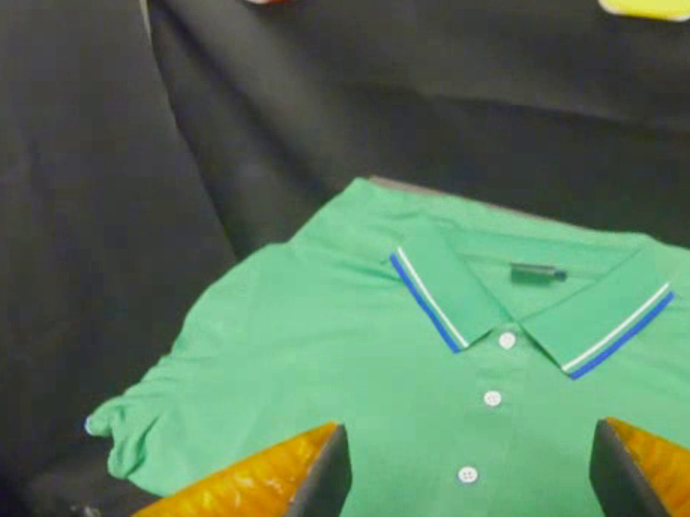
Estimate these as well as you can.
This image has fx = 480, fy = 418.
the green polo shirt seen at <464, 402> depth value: 21.6 cm.
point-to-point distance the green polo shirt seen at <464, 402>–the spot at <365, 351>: 6.2 cm.
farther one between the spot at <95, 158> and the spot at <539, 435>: The spot at <95, 158>.
